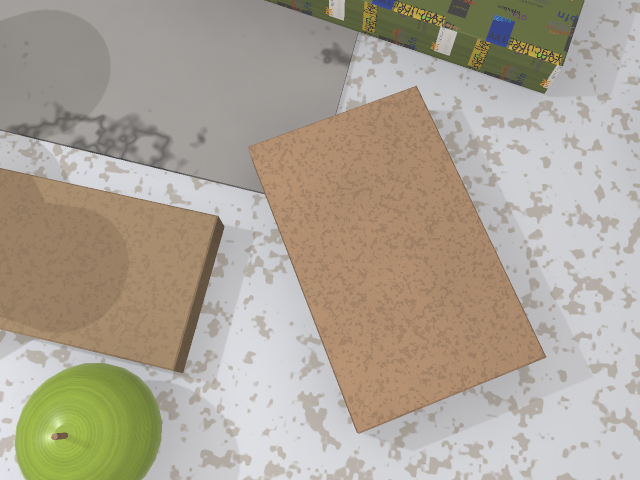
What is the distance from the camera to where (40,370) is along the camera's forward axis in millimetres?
316

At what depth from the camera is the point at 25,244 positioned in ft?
1.023

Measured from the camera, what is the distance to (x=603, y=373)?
31.1cm

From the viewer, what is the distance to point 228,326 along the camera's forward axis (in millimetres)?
320

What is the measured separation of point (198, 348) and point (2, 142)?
164 millimetres

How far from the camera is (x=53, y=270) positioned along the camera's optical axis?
0.308m

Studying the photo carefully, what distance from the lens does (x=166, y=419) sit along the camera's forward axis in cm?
30.9

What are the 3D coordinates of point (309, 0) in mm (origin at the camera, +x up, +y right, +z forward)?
(135, -6, 350)

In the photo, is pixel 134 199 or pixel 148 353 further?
pixel 134 199

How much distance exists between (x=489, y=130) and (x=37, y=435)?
0.269 metres

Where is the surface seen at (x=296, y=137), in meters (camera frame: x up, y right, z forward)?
(0.052, -0.012, 0.316)

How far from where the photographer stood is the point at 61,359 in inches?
12.49

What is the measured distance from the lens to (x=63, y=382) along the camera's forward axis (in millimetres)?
266

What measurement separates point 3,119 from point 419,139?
23.2 cm

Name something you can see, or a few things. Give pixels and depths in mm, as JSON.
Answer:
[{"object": "box", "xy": [392, 259], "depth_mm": 298}]

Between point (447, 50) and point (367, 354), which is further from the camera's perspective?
point (447, 50)

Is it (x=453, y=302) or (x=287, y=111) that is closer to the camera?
(x=453, y=302)

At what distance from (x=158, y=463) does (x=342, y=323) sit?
0.375 feet
